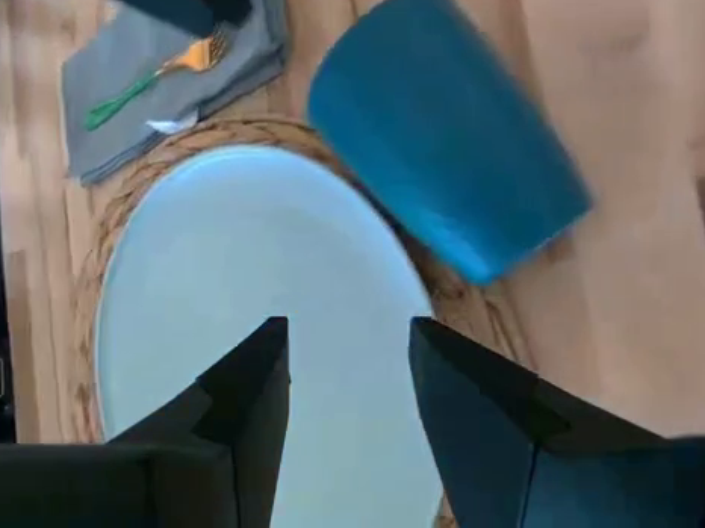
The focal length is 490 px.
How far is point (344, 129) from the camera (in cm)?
19.4
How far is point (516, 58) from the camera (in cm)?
22.3
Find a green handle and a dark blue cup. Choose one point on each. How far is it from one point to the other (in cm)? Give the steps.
Green handle: at (100, 114), depth ~ 40.3 cm
Dark blue cup: at (422, 112), depth ~ 17.6 cm
Gap in the image plane ~ 22.0 cm
Depth gap = 40.3 - 17.6 = 22.7 cm
Total distance = sqrt(gap in the image plane**2 + depth gap**2) = sqrt(22.0**2 + 22.7**2) = 31.6 cm
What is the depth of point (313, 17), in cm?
29.0
